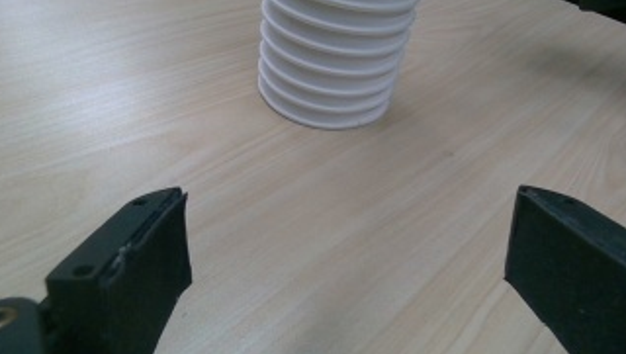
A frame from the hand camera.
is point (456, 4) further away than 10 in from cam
Yes
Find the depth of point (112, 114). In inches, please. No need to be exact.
I'd estimate 9 in.
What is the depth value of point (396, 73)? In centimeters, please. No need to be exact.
Estimated at 26 cm.
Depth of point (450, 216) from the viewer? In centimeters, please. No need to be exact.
22 cm, roughly.
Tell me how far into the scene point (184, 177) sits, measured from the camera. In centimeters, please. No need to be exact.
Its depth is about 21 cm.
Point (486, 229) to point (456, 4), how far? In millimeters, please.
I'd say 319 mm.
